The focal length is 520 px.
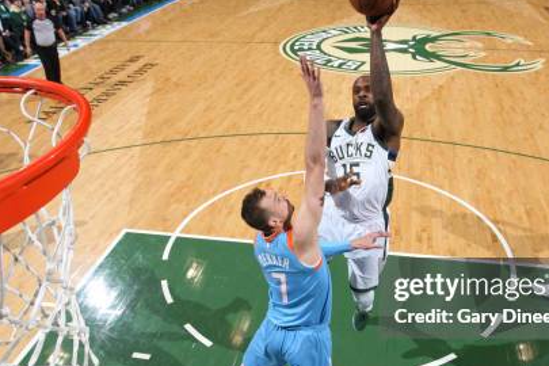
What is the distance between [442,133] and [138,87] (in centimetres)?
527

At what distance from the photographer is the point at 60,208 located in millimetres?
3128

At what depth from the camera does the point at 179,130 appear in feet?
24.8

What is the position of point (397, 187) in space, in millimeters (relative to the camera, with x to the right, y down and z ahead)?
(1412, 56, 5850)

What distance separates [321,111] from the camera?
7.54 ft

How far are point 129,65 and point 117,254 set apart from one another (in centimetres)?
646

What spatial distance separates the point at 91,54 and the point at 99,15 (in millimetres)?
3276

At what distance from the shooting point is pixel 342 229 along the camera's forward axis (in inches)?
138

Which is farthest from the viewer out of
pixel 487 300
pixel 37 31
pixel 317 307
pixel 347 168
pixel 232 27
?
pixel 232 27

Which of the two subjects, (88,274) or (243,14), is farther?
(243,14)

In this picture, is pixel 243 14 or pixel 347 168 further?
pixel 243 14

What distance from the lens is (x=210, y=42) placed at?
1206 centimetres

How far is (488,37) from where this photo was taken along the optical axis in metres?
11.8

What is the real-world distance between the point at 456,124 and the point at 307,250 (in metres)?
5.71

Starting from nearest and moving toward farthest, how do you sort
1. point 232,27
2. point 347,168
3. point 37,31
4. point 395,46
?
point 347,168, point 37,31, point 395,46, point 232,27

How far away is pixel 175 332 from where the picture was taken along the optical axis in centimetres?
399

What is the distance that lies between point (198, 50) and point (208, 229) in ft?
23.2

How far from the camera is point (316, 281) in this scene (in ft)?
8.51

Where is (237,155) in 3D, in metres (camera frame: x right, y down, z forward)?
(-0.47, -0.35, 6.76)

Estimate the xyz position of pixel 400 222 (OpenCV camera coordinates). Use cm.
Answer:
(129, 41, 520)

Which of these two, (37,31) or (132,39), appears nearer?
(37,31)

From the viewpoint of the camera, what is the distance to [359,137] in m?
3.38

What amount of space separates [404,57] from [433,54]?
69cm
